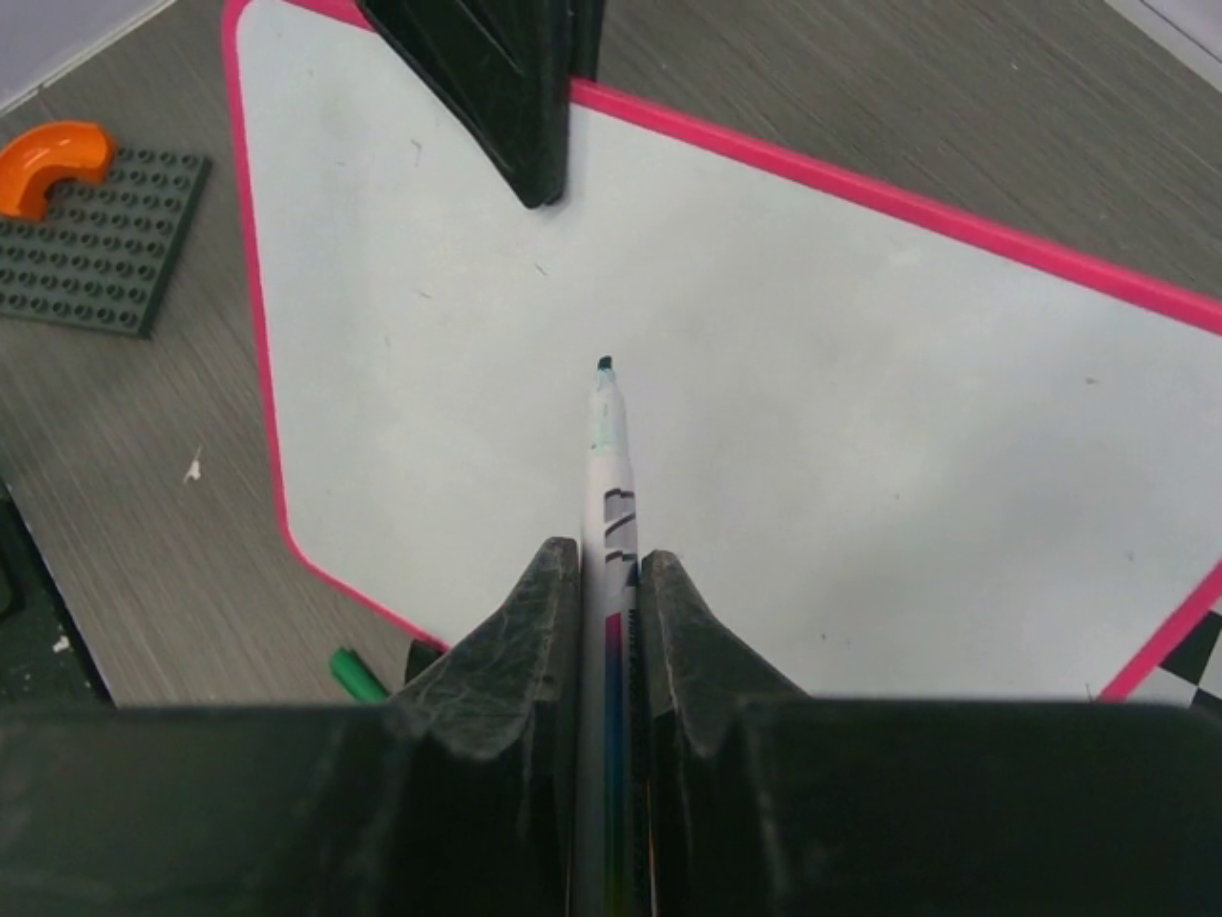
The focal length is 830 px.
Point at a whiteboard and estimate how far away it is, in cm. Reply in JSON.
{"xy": [980, 459], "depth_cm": 22.8}
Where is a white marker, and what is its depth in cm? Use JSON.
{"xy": [608, 488], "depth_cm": 14.9}
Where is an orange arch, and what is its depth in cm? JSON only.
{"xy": [63, 151], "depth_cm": 52.5}
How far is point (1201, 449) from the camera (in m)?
0.20
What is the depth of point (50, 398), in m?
0.50
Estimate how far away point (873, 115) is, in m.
0.49
